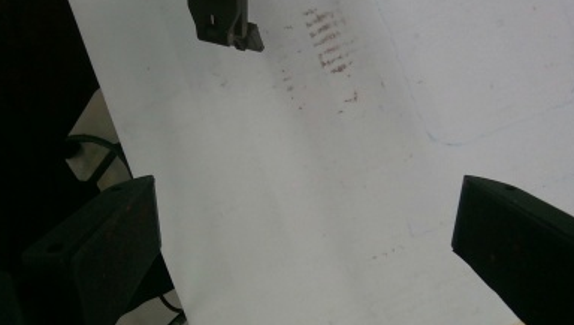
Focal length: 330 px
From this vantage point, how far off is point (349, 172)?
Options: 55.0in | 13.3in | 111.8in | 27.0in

13.3in

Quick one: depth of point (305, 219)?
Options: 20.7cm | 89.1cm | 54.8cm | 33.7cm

33.7cm

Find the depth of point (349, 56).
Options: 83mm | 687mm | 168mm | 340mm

340mm

